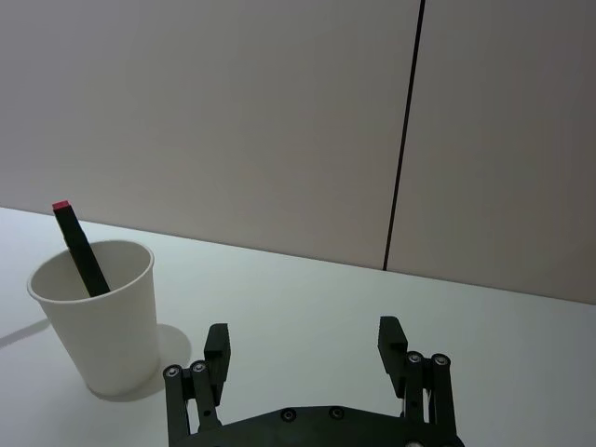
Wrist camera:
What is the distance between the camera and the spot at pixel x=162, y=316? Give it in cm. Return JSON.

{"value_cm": 40.0}

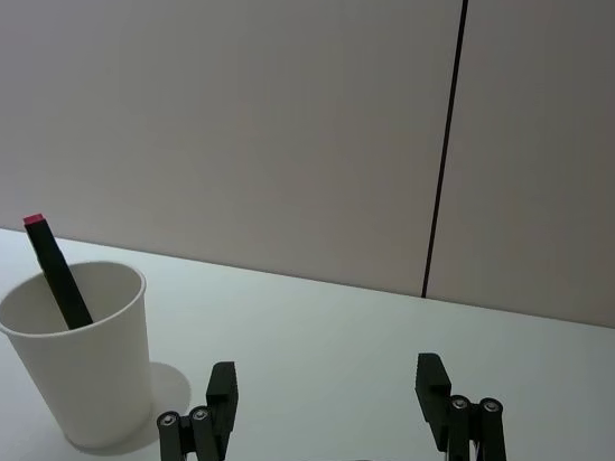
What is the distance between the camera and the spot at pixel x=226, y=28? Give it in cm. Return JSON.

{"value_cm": 41.6}

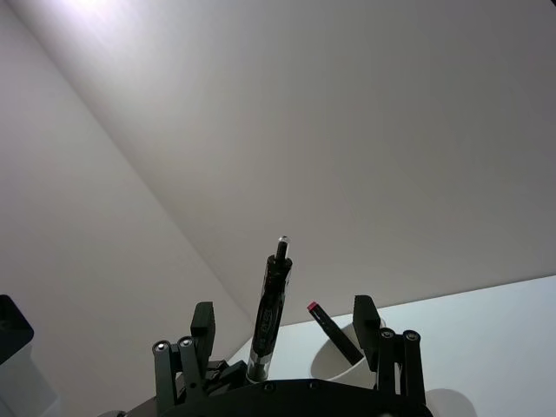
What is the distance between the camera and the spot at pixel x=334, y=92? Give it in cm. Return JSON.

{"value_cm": 46.2}

